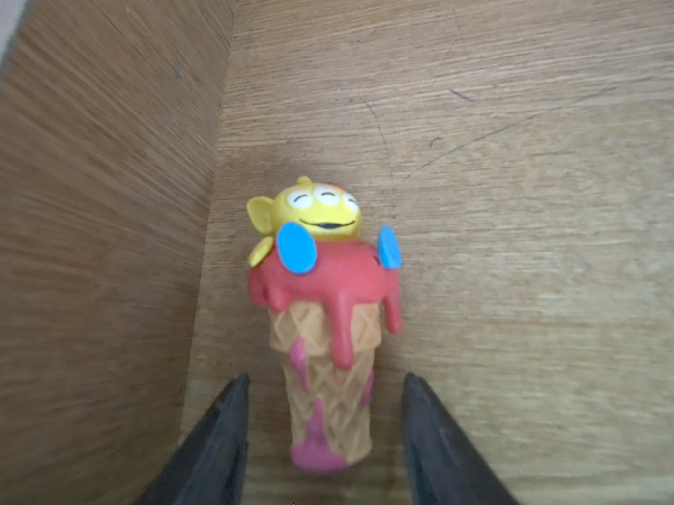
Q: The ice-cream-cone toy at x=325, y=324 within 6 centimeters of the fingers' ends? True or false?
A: true
